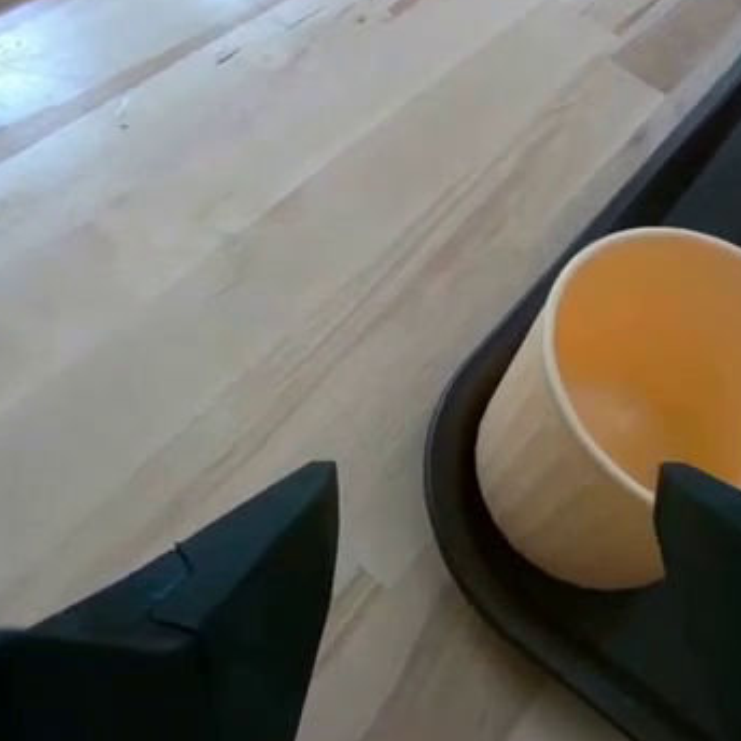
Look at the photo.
[request] Should the TCP slide left or right to align with the cup at (681, 365)? Answer in a sentence.
[reply] For the cup at (681, 365), it's right.
[request] How much further along its pointing direction must the tool tip go to reach the level of the cup at (681, 365)? Answer in cm. Tell me briefly.
[reply] Approximately 12.2 centimeters.
